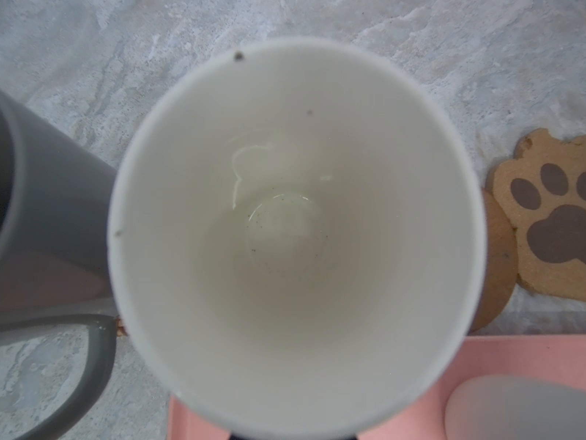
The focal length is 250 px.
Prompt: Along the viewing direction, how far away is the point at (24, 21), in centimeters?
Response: It's about 22 centimeters away.

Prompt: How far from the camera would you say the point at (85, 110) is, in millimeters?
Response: 199 millimeters.

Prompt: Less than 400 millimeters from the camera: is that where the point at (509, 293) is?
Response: yes

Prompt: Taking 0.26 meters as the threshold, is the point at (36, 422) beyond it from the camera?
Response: no

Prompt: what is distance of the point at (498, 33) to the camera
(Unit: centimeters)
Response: I'd estimate 23 centimeters.

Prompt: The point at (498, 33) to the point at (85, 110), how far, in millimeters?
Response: They're about 360 millimeters apart.

